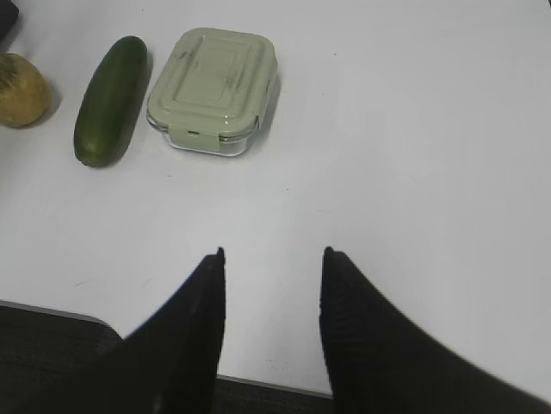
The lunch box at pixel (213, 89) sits 12.1in from the gripper's fingertips.
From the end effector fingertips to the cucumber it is 13.9in.
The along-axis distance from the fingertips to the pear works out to 12.3in.
